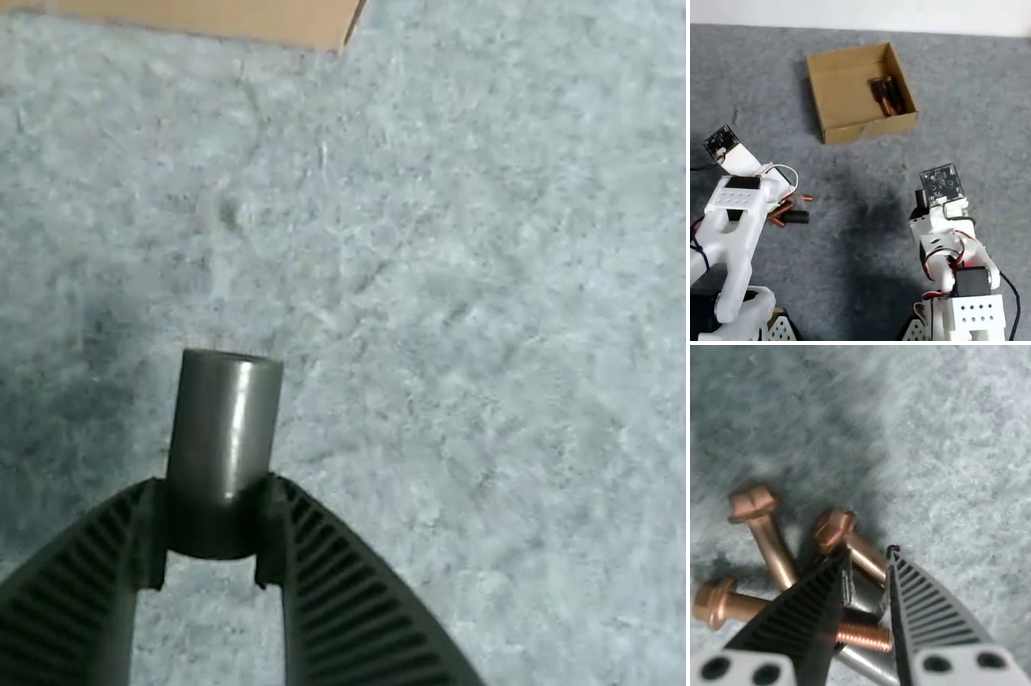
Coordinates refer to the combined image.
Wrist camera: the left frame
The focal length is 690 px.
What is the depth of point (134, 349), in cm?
18.5
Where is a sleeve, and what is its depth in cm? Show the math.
Position in the image: (227, 431)
Opposite edges: (205, 558), (234, 354)
Apparent span = sqrt((234 - 205)^2 + (558 - 354)^2) = 206 px
Actual span: about 3.7 cm
Distance from the camera = focal length * actual span / apparent span = 690 * 3.7 / 206 = 12.4 cm
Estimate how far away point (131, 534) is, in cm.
10.4
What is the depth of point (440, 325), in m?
0.202
